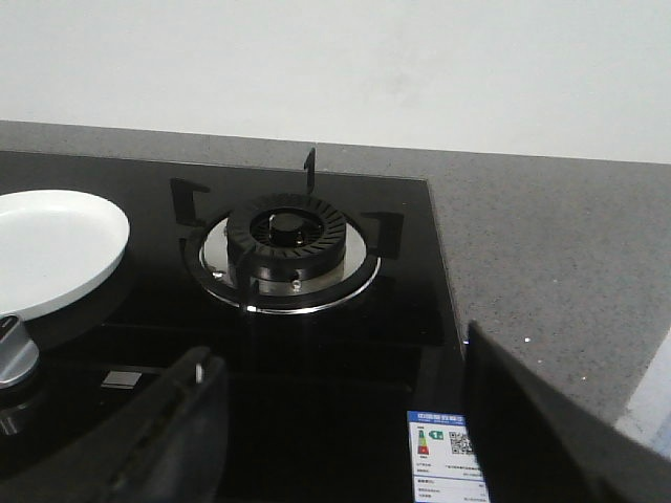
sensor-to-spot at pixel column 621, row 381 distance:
15.3in.
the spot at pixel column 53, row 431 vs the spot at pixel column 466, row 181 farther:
The spot at pixel column 466, row 181.
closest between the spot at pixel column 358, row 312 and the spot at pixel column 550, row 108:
The spot at pixel column 358, row 312.
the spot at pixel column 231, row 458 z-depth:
12.4in.
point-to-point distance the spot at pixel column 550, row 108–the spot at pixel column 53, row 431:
26.0in.
